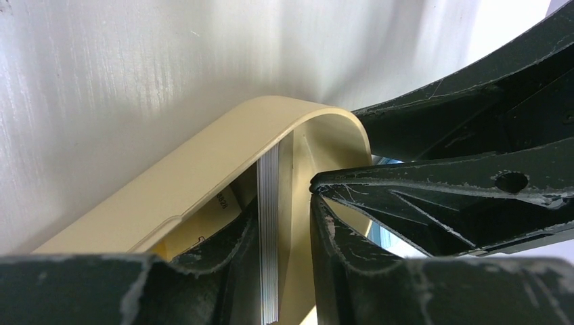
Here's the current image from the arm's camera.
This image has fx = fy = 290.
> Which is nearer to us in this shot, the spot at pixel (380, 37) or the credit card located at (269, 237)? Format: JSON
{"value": "credit card located at (269, 237)"}
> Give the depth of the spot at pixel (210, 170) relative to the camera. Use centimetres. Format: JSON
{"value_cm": 9.3}
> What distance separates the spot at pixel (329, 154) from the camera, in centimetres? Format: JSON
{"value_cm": 15.4}
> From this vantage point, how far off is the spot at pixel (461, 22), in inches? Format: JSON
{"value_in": 10.1}
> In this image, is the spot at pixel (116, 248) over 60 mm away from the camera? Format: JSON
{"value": true}
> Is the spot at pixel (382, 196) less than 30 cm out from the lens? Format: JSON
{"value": true}
